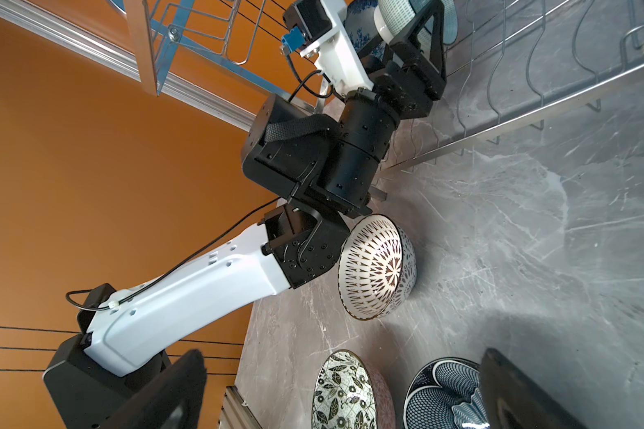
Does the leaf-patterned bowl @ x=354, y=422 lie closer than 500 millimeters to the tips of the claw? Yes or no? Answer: Yes.
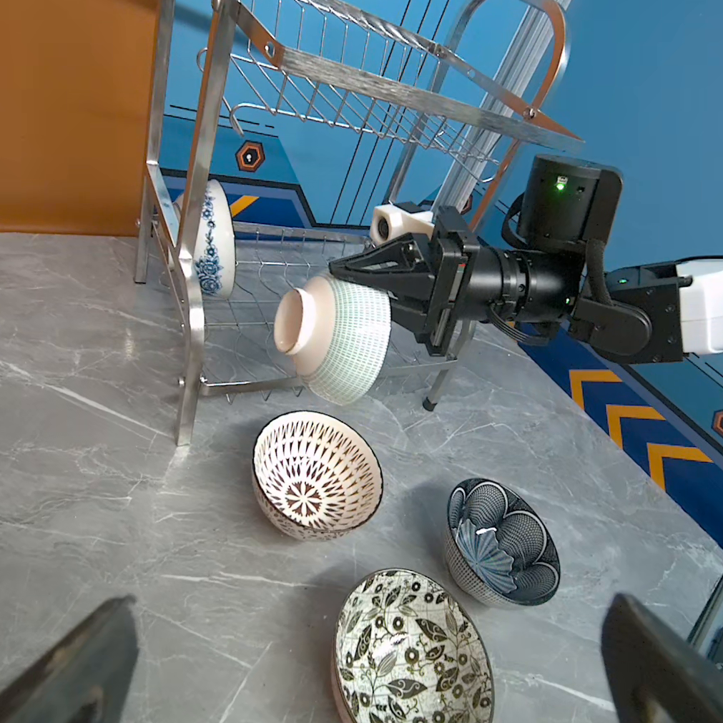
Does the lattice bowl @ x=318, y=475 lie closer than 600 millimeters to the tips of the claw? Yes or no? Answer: Yes.
